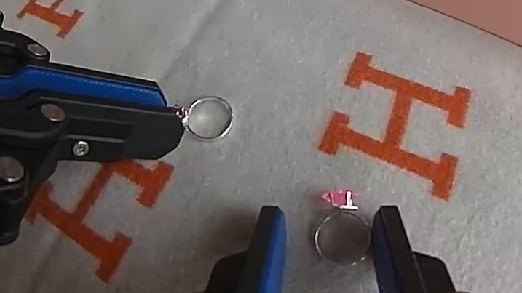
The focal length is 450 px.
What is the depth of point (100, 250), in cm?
12.3
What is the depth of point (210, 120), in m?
0.150
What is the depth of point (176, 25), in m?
0.177
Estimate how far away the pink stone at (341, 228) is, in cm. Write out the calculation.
Real size: about 2.3 cm
Endpoints: (341, 190), (341, 265)
Apparent size = 265 - 190 = 75 px
Depth = focal length * real size / apparent size = 450 * 2.3 / 75 = 13.8 cm
